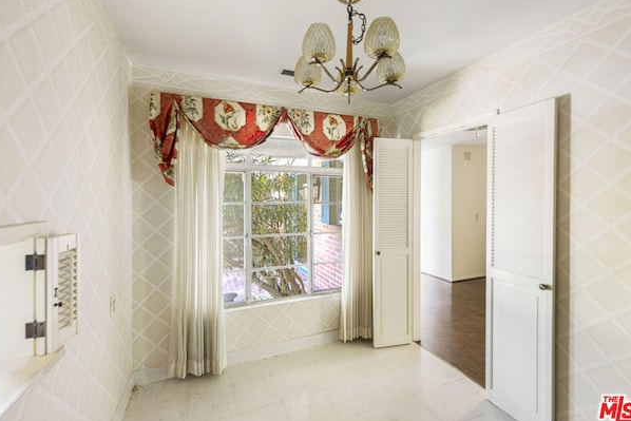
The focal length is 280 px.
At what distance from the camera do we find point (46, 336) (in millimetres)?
1033

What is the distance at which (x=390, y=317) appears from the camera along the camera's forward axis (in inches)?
115

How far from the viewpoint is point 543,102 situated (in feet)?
5.88

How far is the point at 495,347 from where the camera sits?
2.12 m

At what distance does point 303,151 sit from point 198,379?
228 cm

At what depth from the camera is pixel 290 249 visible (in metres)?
2.99

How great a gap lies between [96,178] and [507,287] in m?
2.72

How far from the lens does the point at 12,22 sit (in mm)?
854

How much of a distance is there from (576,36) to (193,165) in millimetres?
2753

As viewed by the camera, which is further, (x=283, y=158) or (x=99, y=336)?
(x=283, y=158)

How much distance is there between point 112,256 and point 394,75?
199 centimetres

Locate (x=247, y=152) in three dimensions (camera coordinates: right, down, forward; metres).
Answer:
(-0.66, -0.56, 2.72)

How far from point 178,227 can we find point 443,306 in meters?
3.61

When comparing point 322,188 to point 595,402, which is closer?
point 595,402

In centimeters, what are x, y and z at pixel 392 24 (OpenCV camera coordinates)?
(32, -79, 120)

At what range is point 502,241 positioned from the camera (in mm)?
2077

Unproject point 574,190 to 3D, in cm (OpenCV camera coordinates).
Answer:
(155, -12, 172)

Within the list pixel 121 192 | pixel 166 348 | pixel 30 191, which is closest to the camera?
pixel 30 191

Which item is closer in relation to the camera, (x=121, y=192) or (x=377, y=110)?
(x=121, y=192)

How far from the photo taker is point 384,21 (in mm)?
1200

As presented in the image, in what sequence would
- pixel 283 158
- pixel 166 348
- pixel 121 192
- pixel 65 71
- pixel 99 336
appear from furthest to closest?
1. pixel 283 158
2. pixel 166 348
3. pixel 121 192
4. pixel 99 336
5. pixel 65 71

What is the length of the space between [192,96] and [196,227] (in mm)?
1110

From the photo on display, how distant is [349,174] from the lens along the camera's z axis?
297 centimetres
